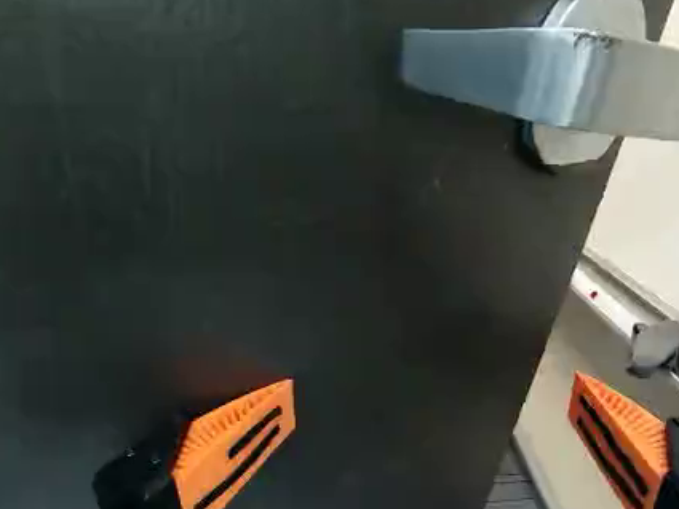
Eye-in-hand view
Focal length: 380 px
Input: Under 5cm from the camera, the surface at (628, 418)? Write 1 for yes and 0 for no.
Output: 0
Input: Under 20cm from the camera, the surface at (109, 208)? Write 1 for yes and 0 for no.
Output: 1
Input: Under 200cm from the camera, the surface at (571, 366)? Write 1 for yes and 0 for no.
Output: 1
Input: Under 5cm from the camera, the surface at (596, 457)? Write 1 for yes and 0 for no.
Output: 0
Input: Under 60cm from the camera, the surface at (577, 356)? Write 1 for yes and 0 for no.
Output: 0
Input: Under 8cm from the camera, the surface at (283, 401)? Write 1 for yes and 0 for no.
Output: 0
